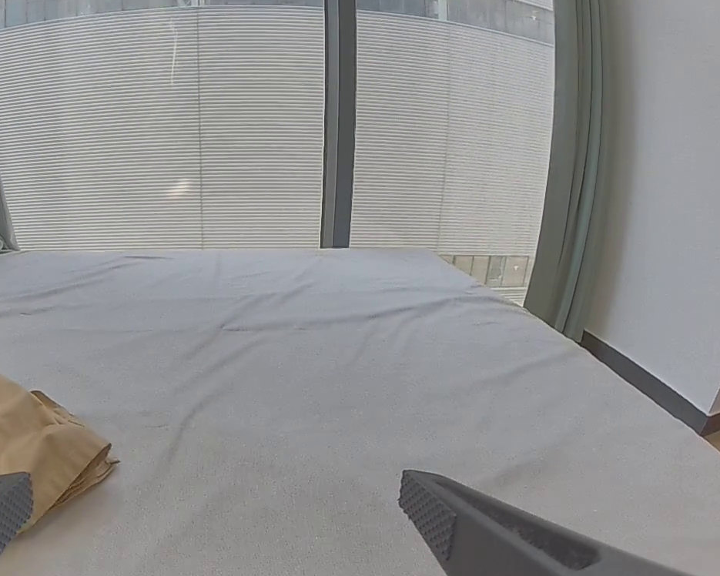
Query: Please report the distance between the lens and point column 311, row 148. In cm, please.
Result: About 152.6cm.
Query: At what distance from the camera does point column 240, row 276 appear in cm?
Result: About 110.8cm.
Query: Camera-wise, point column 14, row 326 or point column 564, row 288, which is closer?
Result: Point column 14, row 326.
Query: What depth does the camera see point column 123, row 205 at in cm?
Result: About 132.1cm.
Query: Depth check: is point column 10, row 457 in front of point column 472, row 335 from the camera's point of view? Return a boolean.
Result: True
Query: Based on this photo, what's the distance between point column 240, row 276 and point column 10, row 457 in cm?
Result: About 87.7cm.
